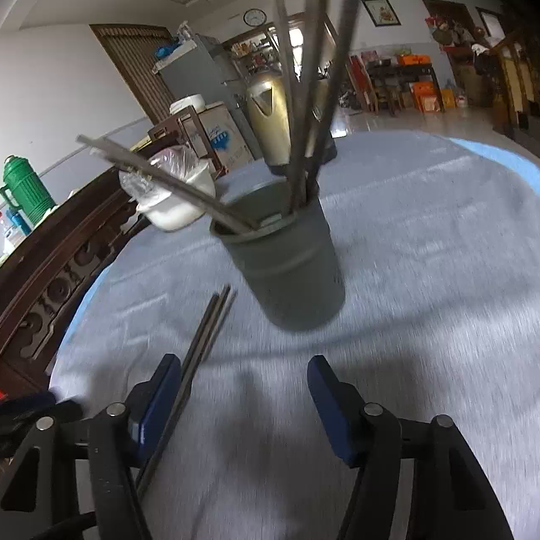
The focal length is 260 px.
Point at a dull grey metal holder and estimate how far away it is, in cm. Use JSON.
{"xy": [287, 261], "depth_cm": 15.3}
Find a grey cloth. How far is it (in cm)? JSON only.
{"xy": [456, 318], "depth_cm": 13.7}
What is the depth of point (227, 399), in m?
0.19
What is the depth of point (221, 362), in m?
0.21
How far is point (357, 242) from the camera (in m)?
0.24
